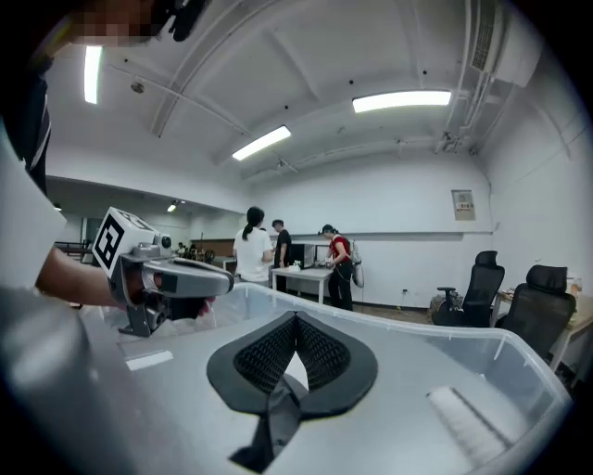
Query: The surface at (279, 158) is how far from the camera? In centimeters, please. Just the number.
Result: 264
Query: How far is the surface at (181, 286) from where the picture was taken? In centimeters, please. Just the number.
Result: 11
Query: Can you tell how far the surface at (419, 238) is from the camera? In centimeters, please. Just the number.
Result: 196
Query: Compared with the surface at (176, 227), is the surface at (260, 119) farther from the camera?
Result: nope
